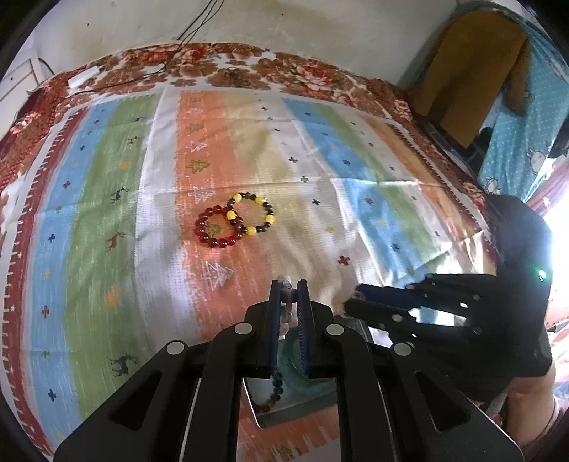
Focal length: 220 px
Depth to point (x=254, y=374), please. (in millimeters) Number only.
64
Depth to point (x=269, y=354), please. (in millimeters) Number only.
68
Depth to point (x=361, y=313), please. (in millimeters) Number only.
155
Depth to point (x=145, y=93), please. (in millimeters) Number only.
432
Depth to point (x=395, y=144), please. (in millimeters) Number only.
722
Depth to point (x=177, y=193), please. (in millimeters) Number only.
310
